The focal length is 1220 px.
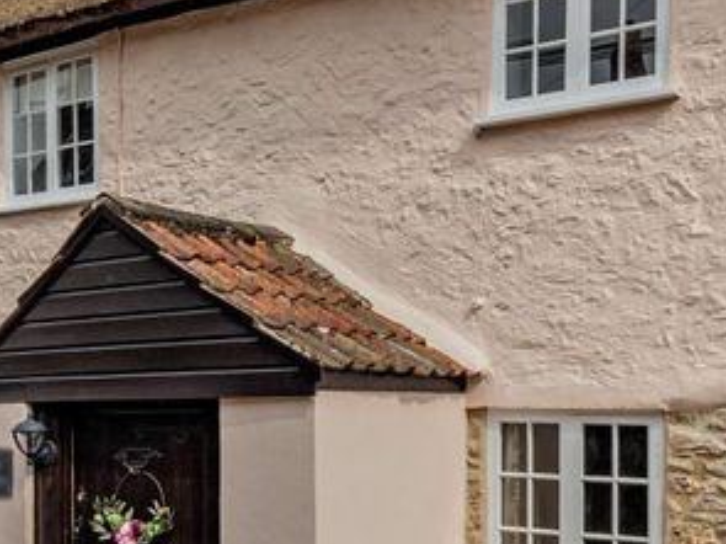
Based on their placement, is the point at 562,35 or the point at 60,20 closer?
the point at 562,35

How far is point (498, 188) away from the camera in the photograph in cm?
743

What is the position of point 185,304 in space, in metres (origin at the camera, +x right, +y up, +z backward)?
(-0.99, -0.18, -6.74)

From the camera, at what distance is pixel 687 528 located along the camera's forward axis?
6744 mm

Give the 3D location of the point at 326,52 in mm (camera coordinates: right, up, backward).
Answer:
(-257, 1468, -8159)

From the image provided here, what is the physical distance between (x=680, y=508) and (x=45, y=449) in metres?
3.65

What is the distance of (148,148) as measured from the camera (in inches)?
354

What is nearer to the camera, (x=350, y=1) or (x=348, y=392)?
(x=348, y=392)

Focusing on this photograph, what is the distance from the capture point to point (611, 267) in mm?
7058

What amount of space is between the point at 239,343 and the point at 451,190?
1.83 m

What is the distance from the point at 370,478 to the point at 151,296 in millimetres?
1595

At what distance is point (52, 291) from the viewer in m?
7.37

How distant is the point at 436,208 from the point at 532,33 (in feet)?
3.91

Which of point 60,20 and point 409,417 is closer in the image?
point 409,417

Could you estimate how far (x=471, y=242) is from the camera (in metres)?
7.51

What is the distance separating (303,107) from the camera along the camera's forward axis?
325 inches

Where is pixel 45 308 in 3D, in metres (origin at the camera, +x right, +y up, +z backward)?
(-1.97, -0.23, -7.41)

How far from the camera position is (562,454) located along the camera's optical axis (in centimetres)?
721

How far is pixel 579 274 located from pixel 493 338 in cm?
65

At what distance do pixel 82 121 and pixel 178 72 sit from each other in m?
1.11

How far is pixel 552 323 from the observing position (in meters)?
7.22
